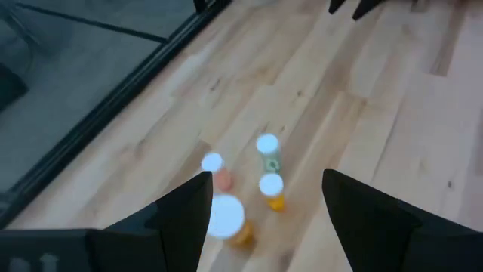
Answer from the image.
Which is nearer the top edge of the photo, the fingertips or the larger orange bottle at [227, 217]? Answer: The fingertips.
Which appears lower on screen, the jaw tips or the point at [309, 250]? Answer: The point at [309, 250].
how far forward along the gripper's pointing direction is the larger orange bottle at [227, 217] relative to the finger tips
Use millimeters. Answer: 112 millimeters.
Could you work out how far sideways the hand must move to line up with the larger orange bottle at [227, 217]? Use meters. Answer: Left 0.027 meters.
